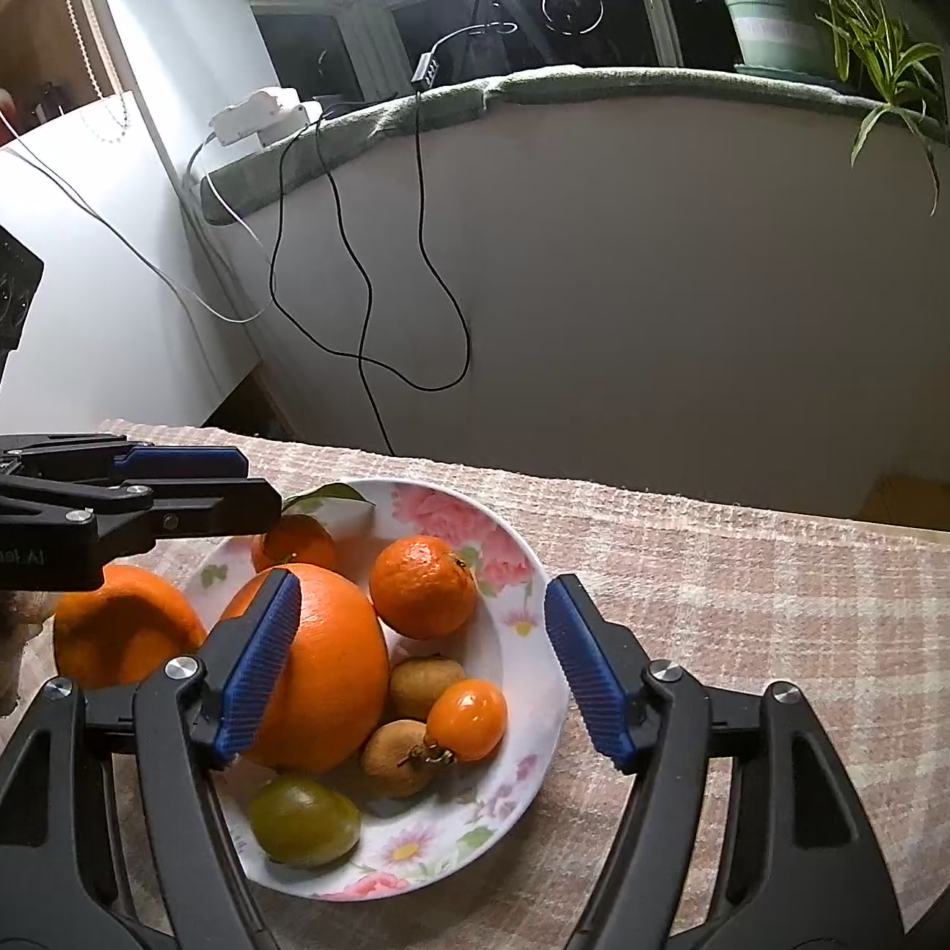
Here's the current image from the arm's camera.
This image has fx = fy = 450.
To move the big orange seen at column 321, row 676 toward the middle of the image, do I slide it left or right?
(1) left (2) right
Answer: (2)
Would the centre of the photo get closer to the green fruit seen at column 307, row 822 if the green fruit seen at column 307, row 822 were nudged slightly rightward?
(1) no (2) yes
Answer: (2)
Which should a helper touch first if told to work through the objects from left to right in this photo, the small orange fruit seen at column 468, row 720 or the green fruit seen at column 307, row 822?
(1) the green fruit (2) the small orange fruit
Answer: (1)
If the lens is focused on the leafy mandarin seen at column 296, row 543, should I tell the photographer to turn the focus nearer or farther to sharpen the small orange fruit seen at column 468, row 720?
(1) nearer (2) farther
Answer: (1)
